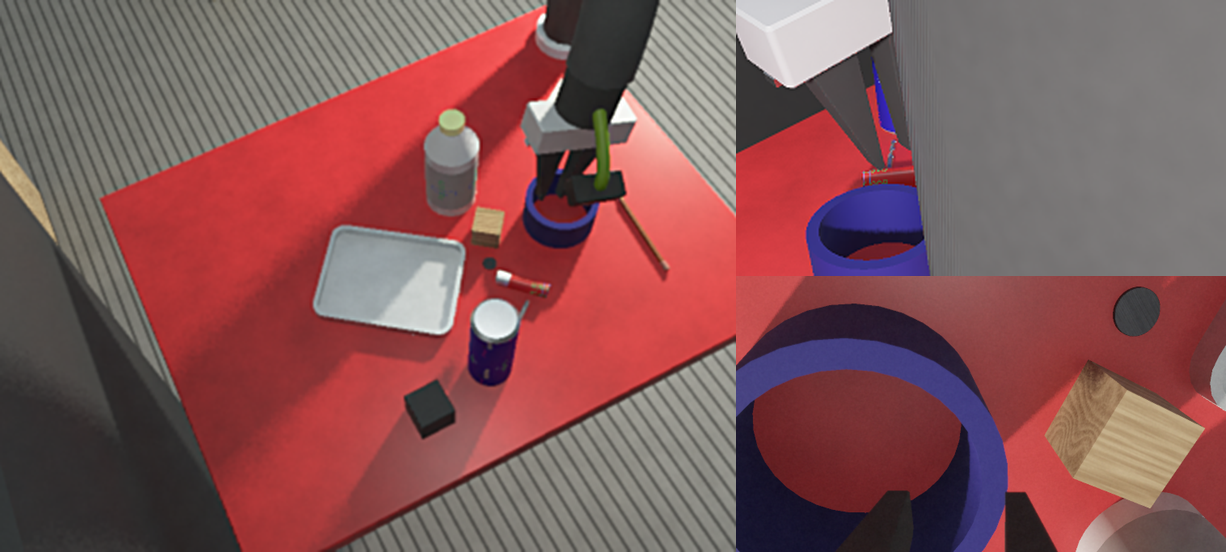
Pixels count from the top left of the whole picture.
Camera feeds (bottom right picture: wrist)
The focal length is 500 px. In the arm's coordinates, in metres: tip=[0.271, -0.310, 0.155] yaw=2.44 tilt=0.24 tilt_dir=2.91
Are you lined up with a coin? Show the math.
Coin: at (1136, 311)
Spot straight below the gripper: (930, 388)
Error right in the image: about 0.079 m
Error up in the image: about 0.026 m
Image right, in the arm's axes = (cos(yaw), sin(yaw)) = (cos(2.44), sin(2.44)) = (-0.764, 0.645)
Image up, in the arm's axes = (-sin(yaw), cos(yaw)) = (-0.645, -0.764)
Move = error right * image right + error up * image up = 0.079 * (-0.764, 0.645) + 0.026 * (-0.645, -0.764) = (-0.077, 0.031) m
Target = tip + move = (0.271, -0.310) + (-0.077, 0.031) = (0.194, -0.279) m
Distance to move = sqrt((-0.077)^2 + 0.031^2) = 0.083 m
Lined up (within 0.02 m)? 0.083 >= 0.02, so no
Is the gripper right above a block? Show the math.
Block: at (1121, 435)
Spot straight below the gripper: (930, 388)
Error right in the image: about 0.061 m
Error up in the image: about -0.009 m
Image right, in the arm's axes = (cos(yaw), sin(yaw)) = (cos(2.44), sin(2.44)) = (-0.764, 0.645)
Image up, in the arm's axes = (-sin(yaw), cos(yaw)) = (-0.645, -0.764)
Move = error right * image right + error up * image up = 0.061 * (-0.764, 0.645) + (-0.009) * (-0.645, -0.764) = (-0.041, 0.046) m
Target = tip + move = (0.271, -0.310) + (-0.041, 0.046) = (0.230, -0.264) m
Distance to move = sqrt((-0.041)^2 + 0.046^2) = 0.062 m
Lined up (within 0.02 m)? 0.062 >= 0.02, so no
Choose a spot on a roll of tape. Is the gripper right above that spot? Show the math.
Roll of tape: at (814, 532)
Spot straight below the gripper: (930, 388)
Error right in the image: about -0.046 m
Error up in the image: about -0.046 m
Image right, in the arm's axes = (cos(yaw), sin(yaw)) = (cos(2.44), sin(2.44)) = (-0.764, 0.645)
Image up, in the arm's axes = (-sin(yaw), cos(yaw)) = (-0.645, -0.764)
Move = error right * image right + error up * image up = -0.046 * (-0.764, 0.645) + (-0.046) * (-0.645, -0.764) = (0.065, 0.005) m
Target = tip + move = (0.271, -0.310) + (0.065, 0.005) = (0.336, -0.305) m
Distance to move = sqrt(0.065^2 + 0.005^2) = 0.065 m
Lined up (within 0.02 m)? 0.065 >= 0.02, so no
